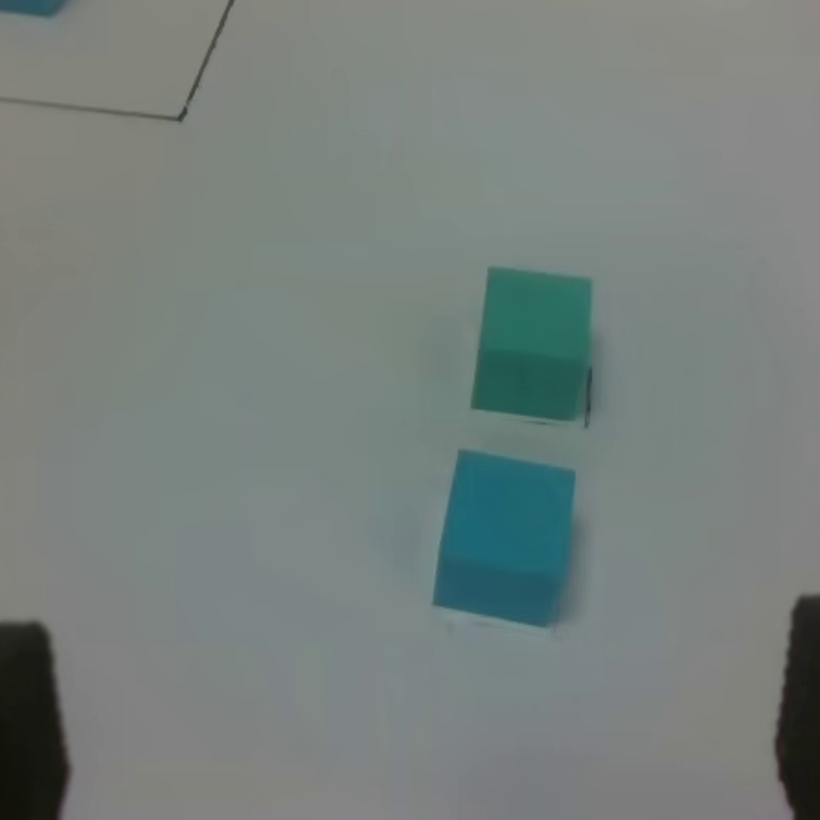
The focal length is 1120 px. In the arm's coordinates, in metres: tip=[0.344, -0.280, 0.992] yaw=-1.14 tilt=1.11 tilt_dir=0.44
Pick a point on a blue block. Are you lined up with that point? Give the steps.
Blue block: at (504, 535)
Going straight down, the gripper lands: below the image
Error right in the image ≈ 0.045 m
Error up in the image ≈ 0.141 m
Image right, in the arm's axes = (cos(yaw), sin(yaw)) = (cos(-1.14), sin(-1.14)) = (0.418, -0.909)
Image up, in the arm's axes = (-sin(yaw), cos(yaw)) = (0.909, 0.418)
Move = error right × image right + error up × image up = 0.045 × (0.418, -0.909) + 0.141 × (0.909, 0.418) = (0.147, 0.018) m
Target = tip + move = (0.344, -0.280) + (0.147, 0.018) = (0.491, -0.262) m
Length of the move = √(0.147² + 0.018²) = 0.148 m
Lined up (within 0.02 m)? 0.148 ≥ 0.02, so no
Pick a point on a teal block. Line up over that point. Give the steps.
Teal block: at (532, 342)
Going straight down, the gripper lands: below the image
Error right in the image ≈ 0.063 m
Error up in the image ≈ 0.221 m
Image right, in the arm's axes = (cos(yaw), sin(yaw)) = (cos(-1.14), sin(-1.14)) = (0.418, -0.909)
Image up, in the arm's axes = (-sin(yaw), cos(yaw)) = (0.909, 0.418)
Move = error right × image right + error up × image up = 0.063 × (0.418, -0.909) + 0.221 × (0.909, 0.418) = (0.227, 0.035) m
Target = tip + move = (0.344, -0.280) + (0.227, 0.035) = (0.571, -0.245) m
Length of the move = √(0.227² + 0.035²) = 0.230 m
Lined up already (within 0.02 m)? 0.230 ≥ 0.02, so no
